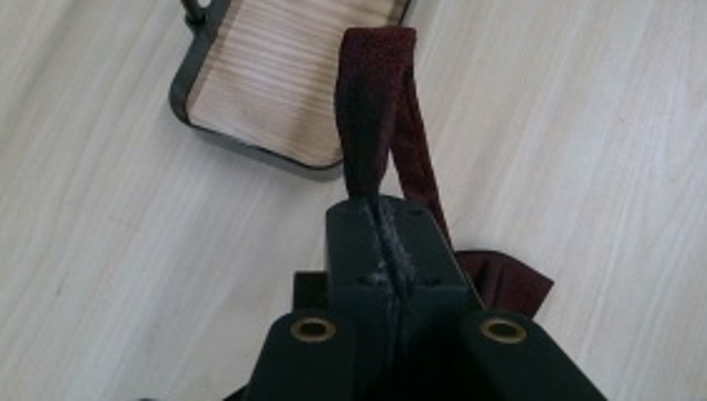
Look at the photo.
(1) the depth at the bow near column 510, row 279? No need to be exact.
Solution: About 0.28 metres
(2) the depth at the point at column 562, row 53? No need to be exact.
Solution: About 0.30 metres
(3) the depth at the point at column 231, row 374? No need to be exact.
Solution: About 0.27 metres
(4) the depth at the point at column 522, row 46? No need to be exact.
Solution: About 0.30 metres
